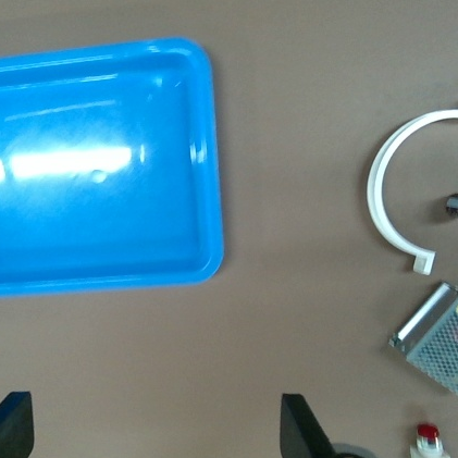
> In the left-right direction, how far is the blue tray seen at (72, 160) from the fingers? I need it in meters. A rough figure will do.
Left by 0.12 m.
> Tell me the distance between the camera and the blue tray. I need it in meters. A rough figure will do.
Approximately 0.50 m.
